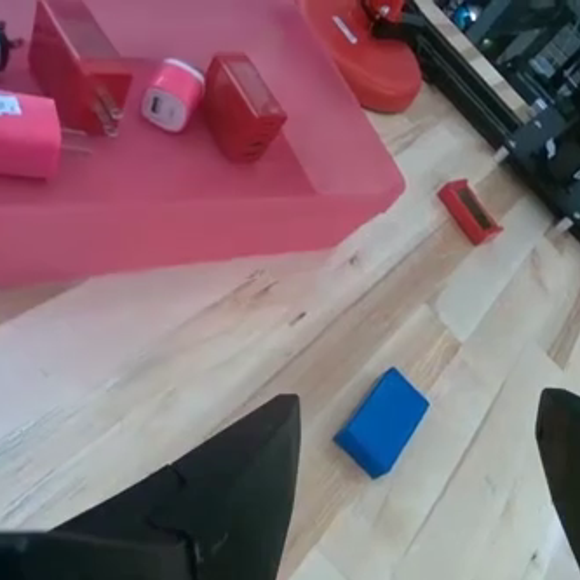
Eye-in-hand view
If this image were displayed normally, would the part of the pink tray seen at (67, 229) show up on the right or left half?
Left.
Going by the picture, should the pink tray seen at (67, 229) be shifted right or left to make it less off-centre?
Right.
